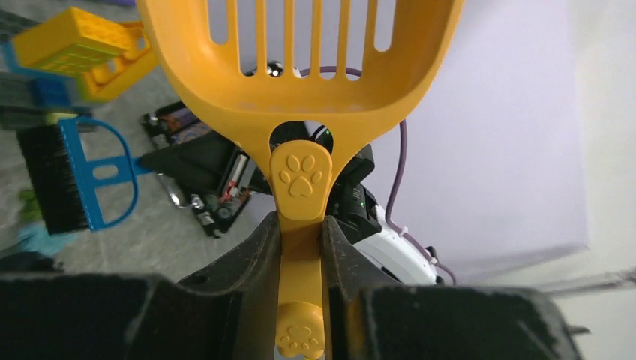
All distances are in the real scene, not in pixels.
d(the spot at (475, 151), the spot at (548, 64)):
9.5 in
the spot at (92, 261) observed depth:
18.4 in
the spot at (475, 151) depth:
32.0 in
